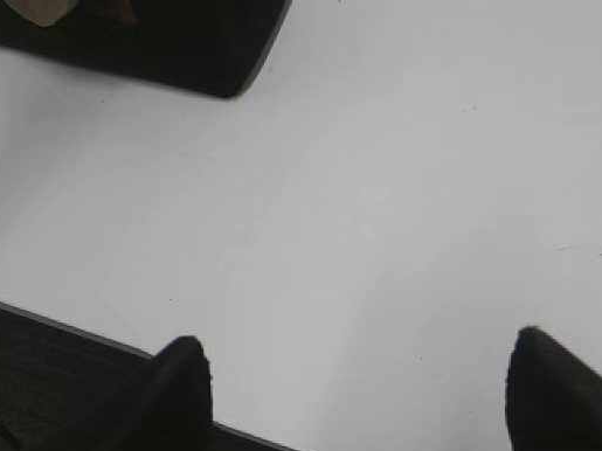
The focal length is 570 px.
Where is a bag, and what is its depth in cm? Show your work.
Location: (178, 40)
Edges: (11, 49), (270, 49)
Size in pixels = 270 - 11 = 259 px
Physical size ≈ 19.3 cm
Distance = focal length * physical size / size in pixels = 570 * 19.3 / 259 = 42.5 cm
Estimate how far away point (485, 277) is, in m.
0.356
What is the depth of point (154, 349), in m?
0.325
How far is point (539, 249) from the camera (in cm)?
36.8
